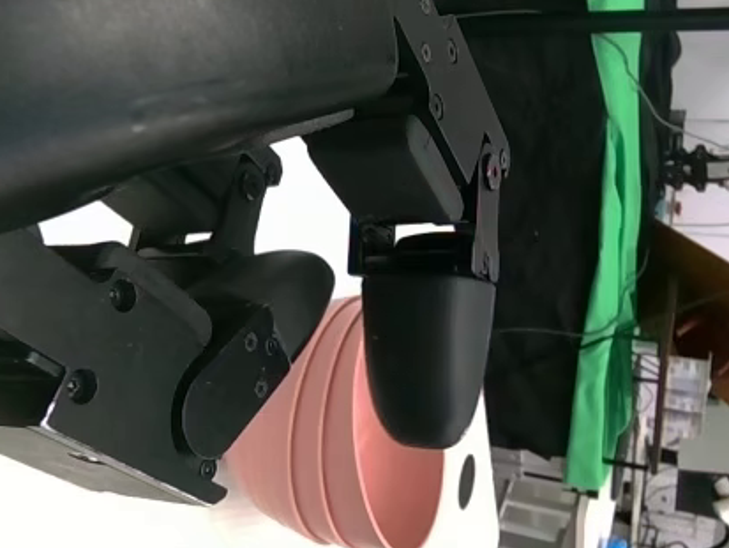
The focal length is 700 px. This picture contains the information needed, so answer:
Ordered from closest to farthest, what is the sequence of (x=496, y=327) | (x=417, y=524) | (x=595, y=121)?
(x=417, y=524), (x=595, y=121), (x=496, y=327)

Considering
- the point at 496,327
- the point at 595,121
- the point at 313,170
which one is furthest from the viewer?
the point at 496,327

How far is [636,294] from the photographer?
1319mm

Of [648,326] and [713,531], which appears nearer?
[648,326]

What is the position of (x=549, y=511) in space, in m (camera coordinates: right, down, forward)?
(1.051, 1.348, 3.904)

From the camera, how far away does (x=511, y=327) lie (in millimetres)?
1078

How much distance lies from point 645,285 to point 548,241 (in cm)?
44.6

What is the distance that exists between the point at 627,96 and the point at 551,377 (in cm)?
45.2

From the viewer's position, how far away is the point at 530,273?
101.5cm

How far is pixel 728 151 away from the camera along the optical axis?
4.194ft

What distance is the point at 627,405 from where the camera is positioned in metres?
1.286

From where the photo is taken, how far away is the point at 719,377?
1188 mm

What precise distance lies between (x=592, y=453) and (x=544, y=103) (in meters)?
0.605

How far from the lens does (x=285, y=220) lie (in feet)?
1.281

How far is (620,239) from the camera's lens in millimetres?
991

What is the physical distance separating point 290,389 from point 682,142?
136.4 cm

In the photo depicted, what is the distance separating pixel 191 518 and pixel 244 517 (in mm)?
46

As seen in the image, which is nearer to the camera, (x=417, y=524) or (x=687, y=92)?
(x=417, y=524)

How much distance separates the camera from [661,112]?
1197 millimetres

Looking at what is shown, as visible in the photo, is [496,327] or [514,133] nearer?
[514,133]

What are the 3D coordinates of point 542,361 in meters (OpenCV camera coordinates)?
(0.283, 0.139, 1.095)

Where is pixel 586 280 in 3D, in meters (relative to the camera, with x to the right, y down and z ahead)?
(0.321, 0.009, 0.992)

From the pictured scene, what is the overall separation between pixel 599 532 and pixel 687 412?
1.809 ft
